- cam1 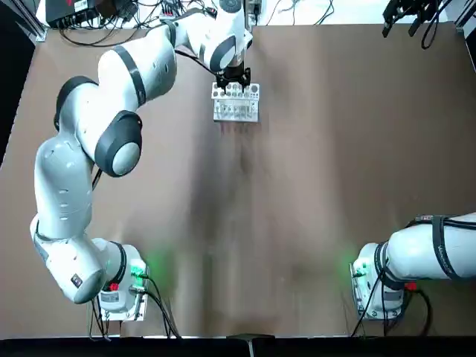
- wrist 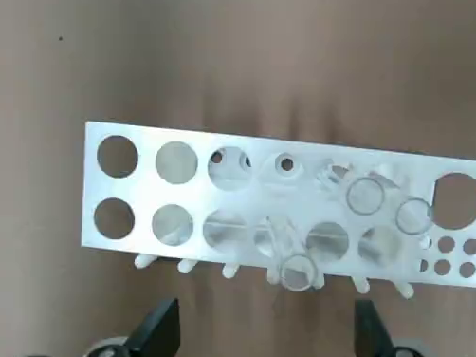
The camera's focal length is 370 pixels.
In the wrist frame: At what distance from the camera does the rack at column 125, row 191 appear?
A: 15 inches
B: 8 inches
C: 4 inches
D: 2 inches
B
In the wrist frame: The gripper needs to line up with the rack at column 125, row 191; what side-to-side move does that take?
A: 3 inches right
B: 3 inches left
B
